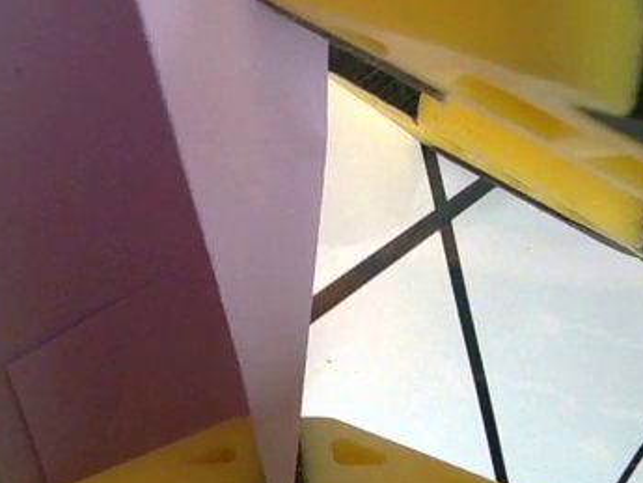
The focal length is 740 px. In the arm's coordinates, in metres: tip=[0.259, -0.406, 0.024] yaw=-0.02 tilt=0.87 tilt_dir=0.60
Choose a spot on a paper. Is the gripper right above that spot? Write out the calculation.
Paper: at (252, 55)
Going straight down, the gripper lands at: (214, 422)
Gap right in the image ≈ -0.017 m, after correcting for the viewing angle (in raw pixels, the point is right of the landing spot)
Gap up in the image ≈ 0.047 m
Image right, in the arm's axes = (cos(yaw), sin(yaw)) = (cos(-0.02), sin(-0.02)) = (1.000, -0.020)
Image up, in the arm's axes = (-sin(yaw), cos(yaw)) = (0.020, 1.000)
Move = gap right · image right + gap up · image up = -0.017 · (1.000, -0.020) + 0.047 · (0.020, 1.000) = (-0.016, 0.047) m
Goal = tip + move = (0.259, -0.406) + (-0.016, 0.047) = (0.243, -0.359) m
Length of the move = √((-0.016)² + 0.047²) = 0.050 m
Lined up (within 0.02 m)? 0.050 ≥ 0.02, so no
